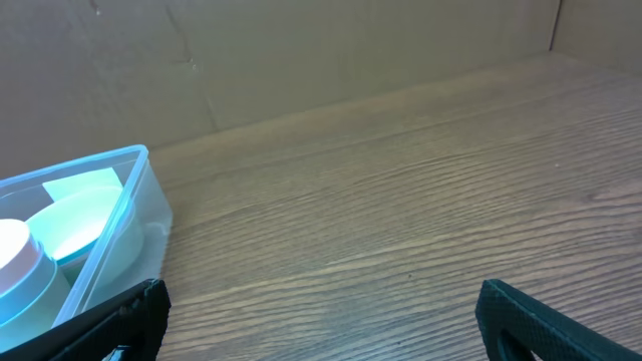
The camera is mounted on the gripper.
Check: the container located at (x=135, y=221) lies to the left of the end effector? Return a boolean.

True

Along the gripper's pointing direction, would the container located at (x=135, y=221) lie beyond a 14 in advance? Return a boolean.

False

